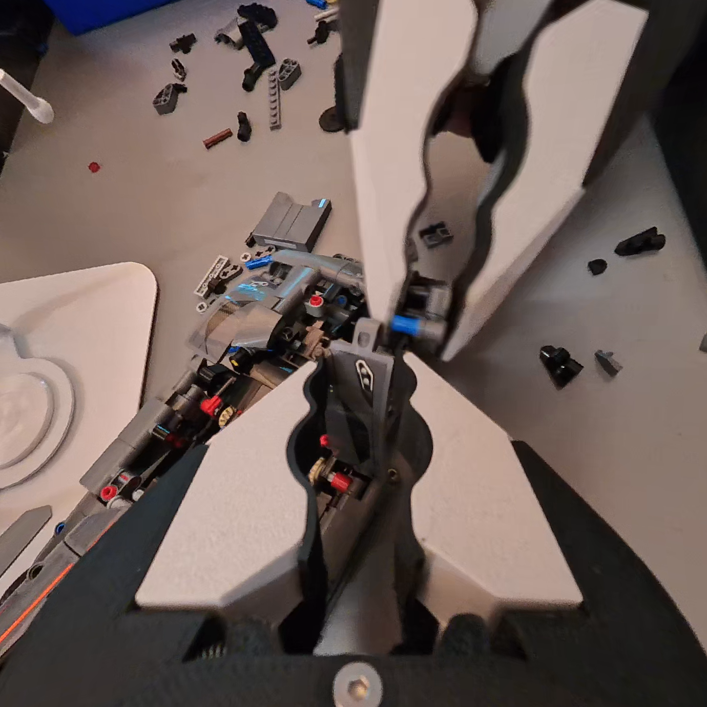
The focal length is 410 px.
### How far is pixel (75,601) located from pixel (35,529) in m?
0.124 meters.

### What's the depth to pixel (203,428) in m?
0.203 meters.

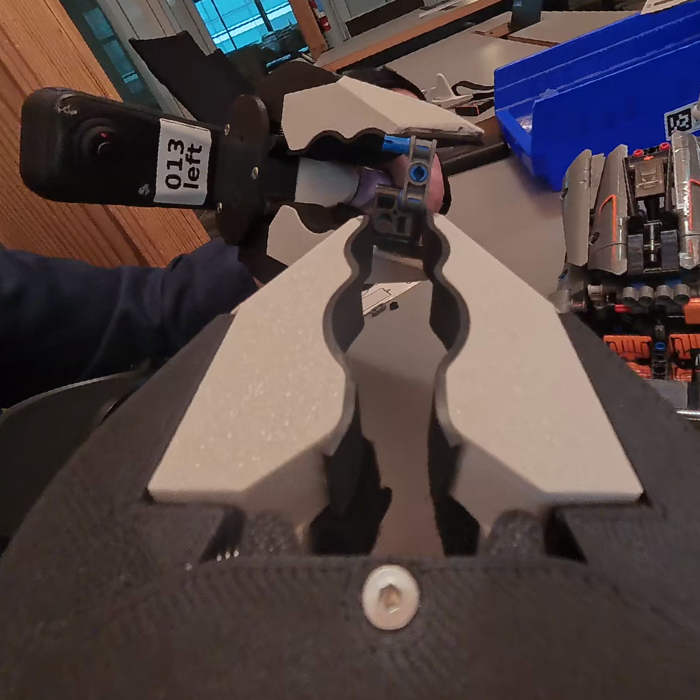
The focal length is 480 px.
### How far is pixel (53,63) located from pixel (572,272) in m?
0.652 meters.

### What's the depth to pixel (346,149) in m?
0.188 meters.

